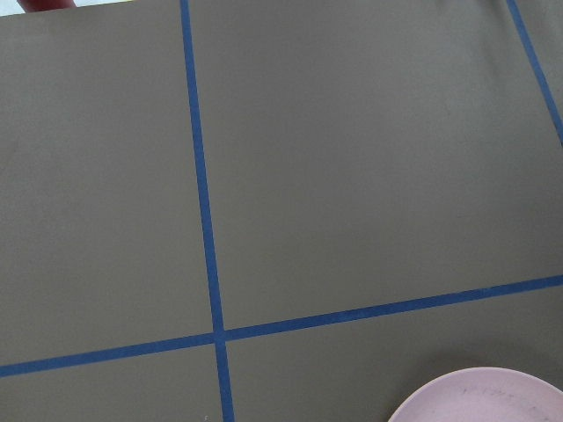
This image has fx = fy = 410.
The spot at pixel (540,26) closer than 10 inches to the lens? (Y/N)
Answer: N
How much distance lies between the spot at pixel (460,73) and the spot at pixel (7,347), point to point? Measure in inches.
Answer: 20.7 inches
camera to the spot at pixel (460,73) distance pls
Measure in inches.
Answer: 17.7 inches
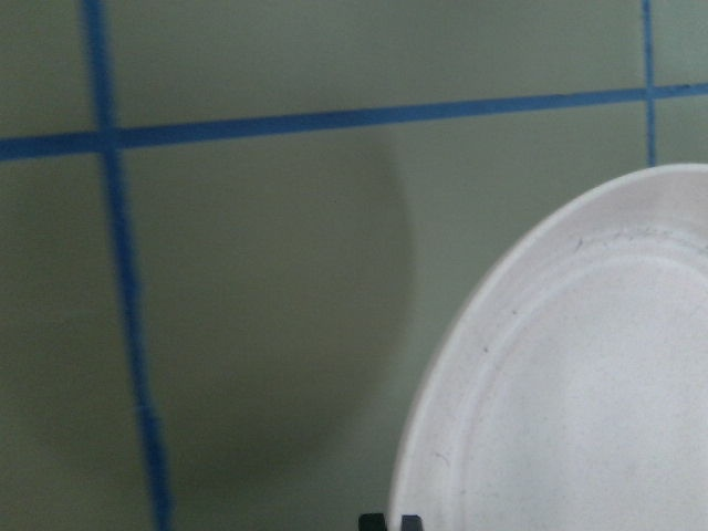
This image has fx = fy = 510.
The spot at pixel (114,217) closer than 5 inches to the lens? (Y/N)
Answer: N
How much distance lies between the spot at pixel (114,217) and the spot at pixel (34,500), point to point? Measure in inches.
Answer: 5.7 inches
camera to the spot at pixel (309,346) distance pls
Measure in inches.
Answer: 12.0 inches
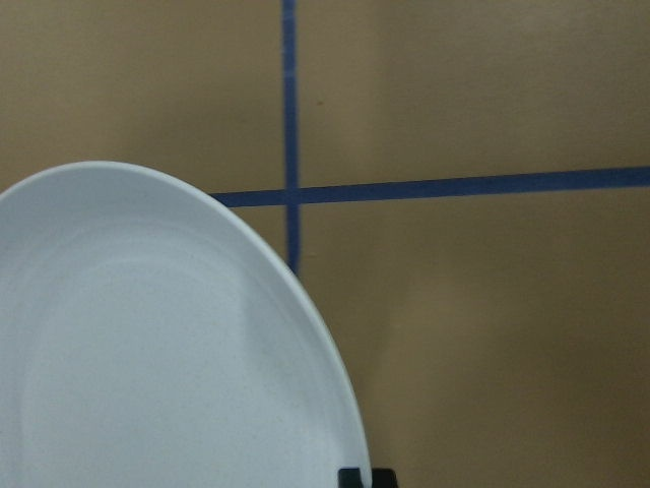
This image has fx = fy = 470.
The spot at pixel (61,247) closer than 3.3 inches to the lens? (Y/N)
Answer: N
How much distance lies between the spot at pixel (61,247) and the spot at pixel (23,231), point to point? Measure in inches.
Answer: 0.7 inches
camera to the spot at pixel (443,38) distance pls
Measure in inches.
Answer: 10.7 inches
